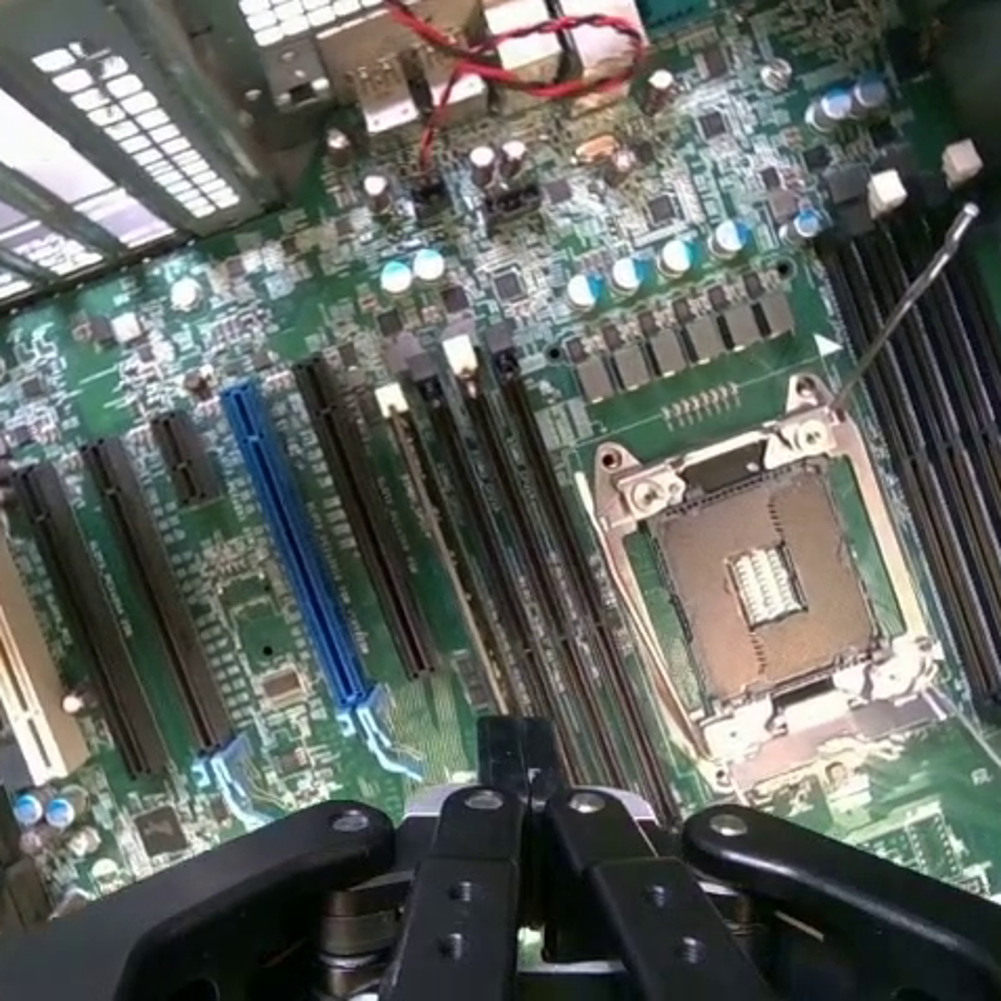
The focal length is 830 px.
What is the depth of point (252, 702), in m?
0.230
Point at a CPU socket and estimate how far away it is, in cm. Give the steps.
Pixel: (761, 593)
Edge pixels: (715, 444), (823, 743)
Size in pixels = √((823 − 715)² + (743 − 444)²) = 318 px
Real size ≈ 8.5 cm
Distance from the camera = focal length × real size ÷ size in pixels = 830 × 8.5 ÷ 318 = 22.2 cm
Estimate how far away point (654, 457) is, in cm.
22.6
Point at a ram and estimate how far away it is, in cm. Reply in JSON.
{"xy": [447, 541], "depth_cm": 22.6}
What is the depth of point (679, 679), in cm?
22.7
